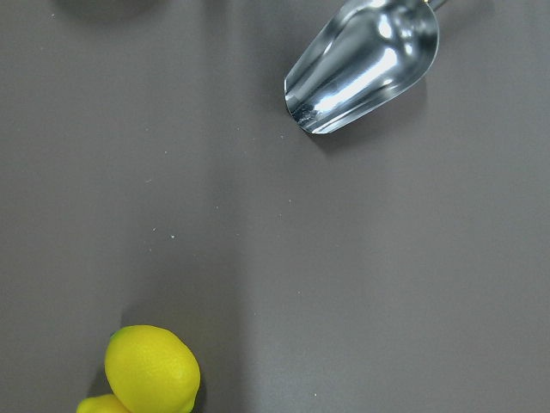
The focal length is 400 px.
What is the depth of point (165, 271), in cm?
38.1
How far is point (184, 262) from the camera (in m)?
0.380
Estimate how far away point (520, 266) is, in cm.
36.7
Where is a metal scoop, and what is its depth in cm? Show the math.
Pixel: (361, 64)
Edges: (327, 23), (404, 91)
Size in pixels = √((404 − 327)² + (91 − 23)²) = 103 px
Actual size ≈ 9.3 cm
Depth = focal length × actual size / size in pixels = 400 × 9.3 / 103 = 36.1 cm
